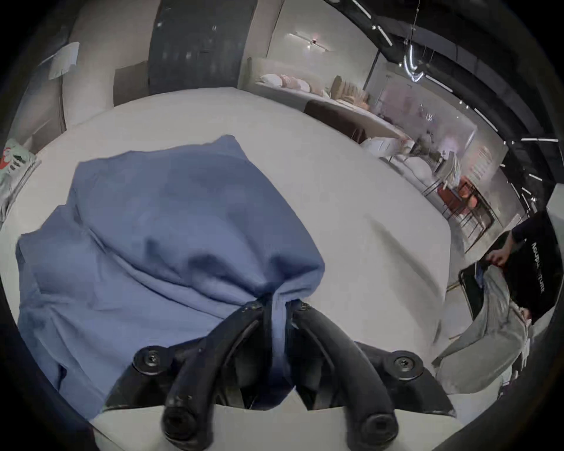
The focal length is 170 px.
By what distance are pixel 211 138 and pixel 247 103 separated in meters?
0.434

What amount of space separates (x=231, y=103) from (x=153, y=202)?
1.952 feet

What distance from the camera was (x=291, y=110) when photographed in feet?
2.043

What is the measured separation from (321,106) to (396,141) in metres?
1.459

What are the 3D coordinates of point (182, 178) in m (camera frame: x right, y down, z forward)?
(-0.113, -0.052, 0.163)

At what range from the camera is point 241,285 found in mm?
115

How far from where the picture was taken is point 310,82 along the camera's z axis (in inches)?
92.56

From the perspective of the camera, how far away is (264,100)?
26.44 inches

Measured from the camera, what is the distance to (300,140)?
0.360 metres

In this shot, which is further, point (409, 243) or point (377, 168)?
point (377, 168)

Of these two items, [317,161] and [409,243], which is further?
[317,161]

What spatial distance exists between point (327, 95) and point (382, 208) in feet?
11.508

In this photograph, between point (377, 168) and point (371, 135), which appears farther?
point (371, 135)

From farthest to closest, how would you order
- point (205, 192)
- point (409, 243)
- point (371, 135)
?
1. point (371, 135)
2. point (409, 243)
3. point (205, 192)

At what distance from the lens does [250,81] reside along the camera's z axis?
77.32 inches

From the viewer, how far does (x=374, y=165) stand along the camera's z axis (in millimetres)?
402

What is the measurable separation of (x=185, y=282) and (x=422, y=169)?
4.104 meters

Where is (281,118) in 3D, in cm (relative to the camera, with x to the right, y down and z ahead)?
(-0.2, -34.5, 47.0)

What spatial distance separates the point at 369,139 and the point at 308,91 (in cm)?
178.1

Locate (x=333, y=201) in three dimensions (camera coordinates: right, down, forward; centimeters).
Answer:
(7.4, -3.5, 23.4)

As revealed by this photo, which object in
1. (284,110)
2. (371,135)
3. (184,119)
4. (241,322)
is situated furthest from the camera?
(371,135)

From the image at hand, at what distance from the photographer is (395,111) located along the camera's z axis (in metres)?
4.538

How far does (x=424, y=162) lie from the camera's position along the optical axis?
2599 millimetres
